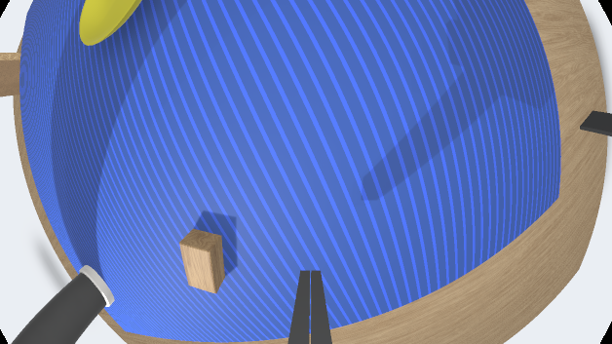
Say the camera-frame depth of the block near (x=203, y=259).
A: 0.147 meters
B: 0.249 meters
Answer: A
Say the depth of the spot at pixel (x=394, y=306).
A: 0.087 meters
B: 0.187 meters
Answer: B
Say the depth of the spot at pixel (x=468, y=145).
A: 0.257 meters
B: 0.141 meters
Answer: B
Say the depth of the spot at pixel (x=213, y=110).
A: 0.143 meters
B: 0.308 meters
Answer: A
